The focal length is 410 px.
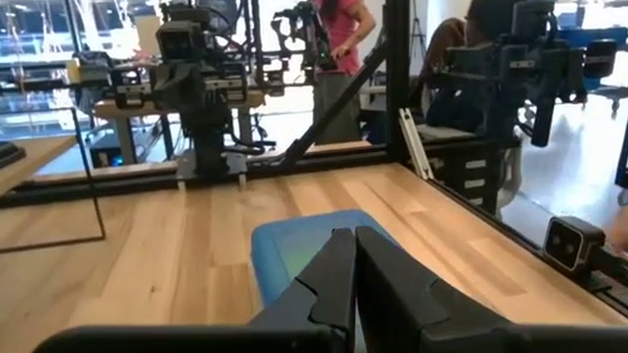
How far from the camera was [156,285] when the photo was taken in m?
0.44

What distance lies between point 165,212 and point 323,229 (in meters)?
0.31

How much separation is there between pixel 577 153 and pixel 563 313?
3.82m

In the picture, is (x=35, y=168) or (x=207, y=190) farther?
(x=207, y=190)

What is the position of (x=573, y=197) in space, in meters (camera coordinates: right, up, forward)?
(1.731, -0.143, 2.697)

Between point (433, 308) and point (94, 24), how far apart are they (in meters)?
4.17

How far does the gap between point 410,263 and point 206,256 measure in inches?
17.78

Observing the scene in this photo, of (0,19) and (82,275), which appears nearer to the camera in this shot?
(82,275)

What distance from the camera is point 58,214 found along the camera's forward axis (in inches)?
25.35

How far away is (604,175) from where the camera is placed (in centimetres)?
302.8

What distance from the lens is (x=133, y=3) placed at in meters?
3.51

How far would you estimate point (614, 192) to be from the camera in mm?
2721

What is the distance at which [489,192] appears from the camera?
88.5cm

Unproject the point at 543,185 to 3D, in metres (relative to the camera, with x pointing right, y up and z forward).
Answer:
(1.657, -0.063, 2.926)

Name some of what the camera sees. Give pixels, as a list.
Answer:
- box (299, 246)

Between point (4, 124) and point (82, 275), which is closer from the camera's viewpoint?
point (82, 275)

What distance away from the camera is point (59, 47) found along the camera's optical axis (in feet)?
11.49

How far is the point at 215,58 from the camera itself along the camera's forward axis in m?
0.61
